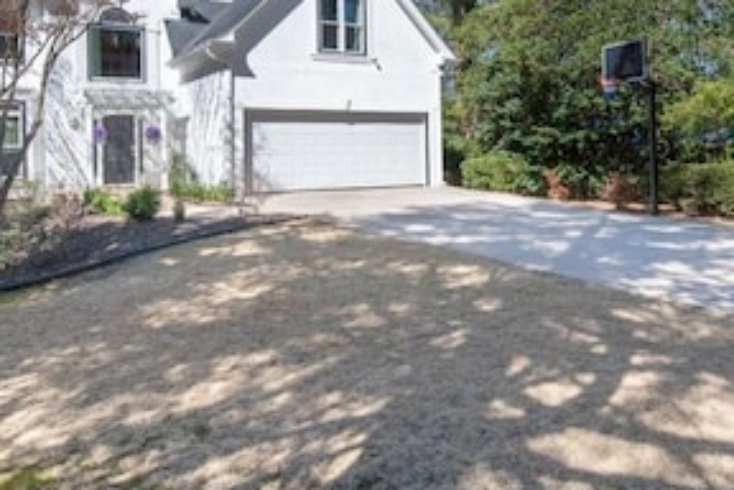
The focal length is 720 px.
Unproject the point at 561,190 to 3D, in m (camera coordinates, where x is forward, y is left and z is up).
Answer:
(15.61, -4.32, 1.26)

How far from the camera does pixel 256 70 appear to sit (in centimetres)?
1578

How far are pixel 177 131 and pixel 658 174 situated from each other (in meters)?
11.8

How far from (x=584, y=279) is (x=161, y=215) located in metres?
8.00

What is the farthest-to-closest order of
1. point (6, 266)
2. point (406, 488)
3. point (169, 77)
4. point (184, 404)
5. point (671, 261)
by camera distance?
point (169, 77), point (6, 266), point (671, 261), point (184, 404), point (406, 488)

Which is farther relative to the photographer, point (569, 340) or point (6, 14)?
point (6, 14)

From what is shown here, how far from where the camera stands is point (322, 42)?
16.6 metres

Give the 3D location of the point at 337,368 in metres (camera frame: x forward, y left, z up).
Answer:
(4.97, 0.18, -0.80)

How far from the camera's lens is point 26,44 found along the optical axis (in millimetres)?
11747

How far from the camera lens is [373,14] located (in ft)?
55.8

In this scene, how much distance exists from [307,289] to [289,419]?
2.95 meters

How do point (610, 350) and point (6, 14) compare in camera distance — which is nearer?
point (610, 350)

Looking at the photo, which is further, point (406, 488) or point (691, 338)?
point (691, 338)

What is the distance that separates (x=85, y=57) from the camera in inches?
700

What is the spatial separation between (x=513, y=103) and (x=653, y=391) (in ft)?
42.0

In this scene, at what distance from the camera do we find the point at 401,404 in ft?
14.1

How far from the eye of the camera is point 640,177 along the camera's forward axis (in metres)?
13.9

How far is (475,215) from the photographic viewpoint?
12068 millimetres

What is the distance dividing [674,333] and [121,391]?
389cm

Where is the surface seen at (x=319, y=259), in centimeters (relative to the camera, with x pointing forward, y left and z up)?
(851, 53, -12)

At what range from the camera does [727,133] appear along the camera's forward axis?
42.6 ft

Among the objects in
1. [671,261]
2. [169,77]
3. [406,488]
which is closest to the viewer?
[406,488]

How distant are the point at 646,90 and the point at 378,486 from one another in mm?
11627
